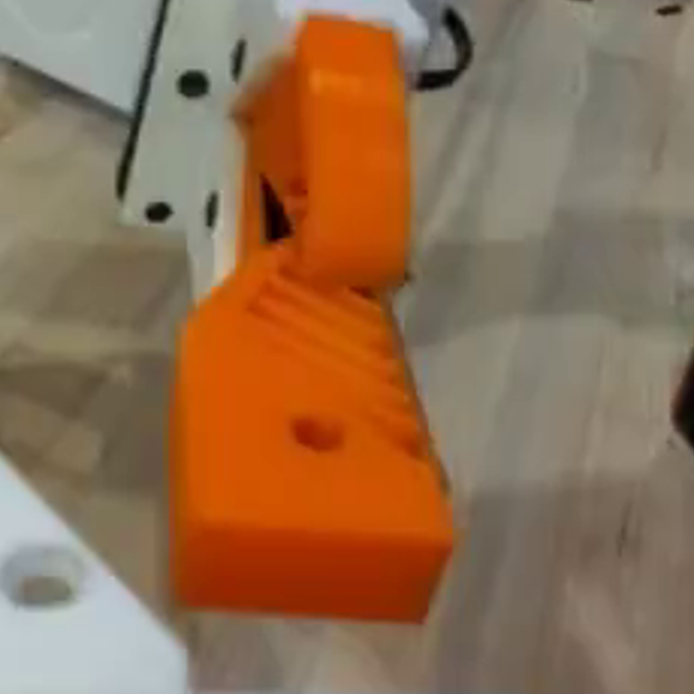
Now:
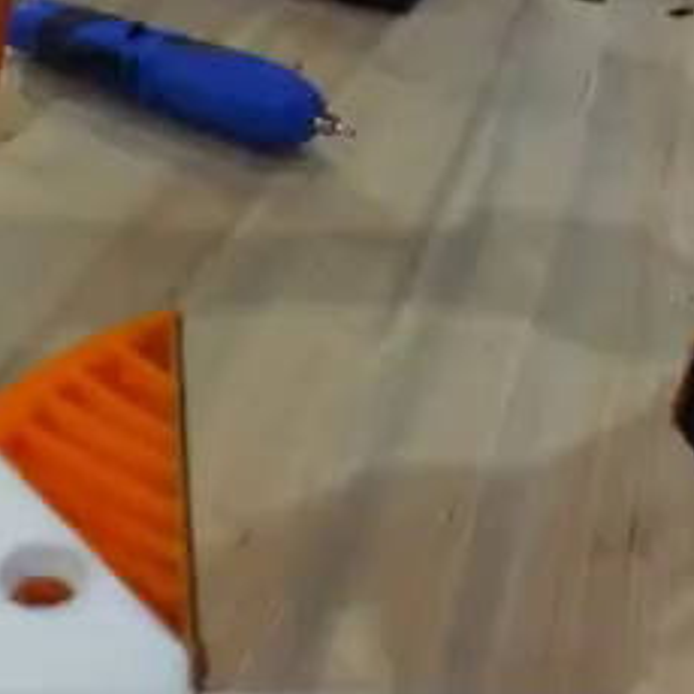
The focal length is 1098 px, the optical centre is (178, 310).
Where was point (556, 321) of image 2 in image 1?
[547, 320]
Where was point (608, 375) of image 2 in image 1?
[598, 376]
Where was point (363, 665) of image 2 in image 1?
[355, 666]
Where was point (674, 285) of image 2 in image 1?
[663, 284]
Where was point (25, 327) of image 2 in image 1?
[16, 329]
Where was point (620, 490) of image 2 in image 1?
[611, 489]
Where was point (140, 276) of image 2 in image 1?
[130, 277]
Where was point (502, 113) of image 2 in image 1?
[492, 112]
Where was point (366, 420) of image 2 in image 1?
hidden
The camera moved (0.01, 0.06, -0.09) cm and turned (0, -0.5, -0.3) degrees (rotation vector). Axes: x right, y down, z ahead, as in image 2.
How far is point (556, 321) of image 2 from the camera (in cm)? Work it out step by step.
Match in image 1: (547, 320)
Lens distortion: small
Without the rotation = (547, 320) rotated by (0, 0.5, 0.3) degrees = (558, 322)
Disparity in x = 558 − 556 = 2 px, too small to triangulate
Depth ≈ 49.7 cm
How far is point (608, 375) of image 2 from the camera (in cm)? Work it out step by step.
Match in image 1: (598, 376)
Lens distortion: small
Without the rotation = (598, 376) rotated by (0, 0.5, 0.3) degrees = (609, 378)
Disparity in y = 378 − 375 = 3 px, too small to triangulate
Depth ≈ 47.0 cm
